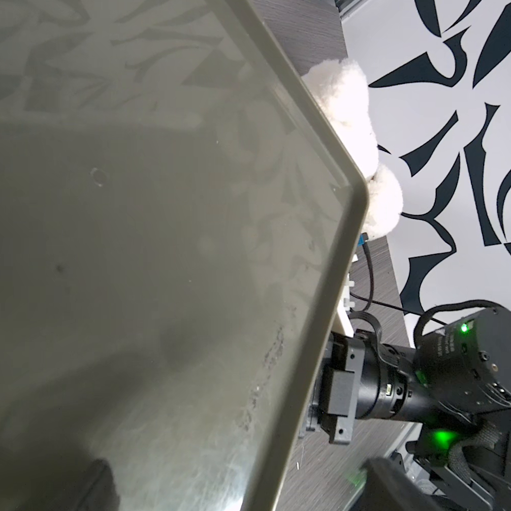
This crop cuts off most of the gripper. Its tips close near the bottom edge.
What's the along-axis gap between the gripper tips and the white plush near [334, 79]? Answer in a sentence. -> The fingertips would come level with the white plush near [334, 79] after a forward move of 37.5 cm.
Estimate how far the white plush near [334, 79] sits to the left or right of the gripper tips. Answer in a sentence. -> The left/right displacement of the white plush near [334, 79] relative to the tool tip is 11.2 cm to the right.
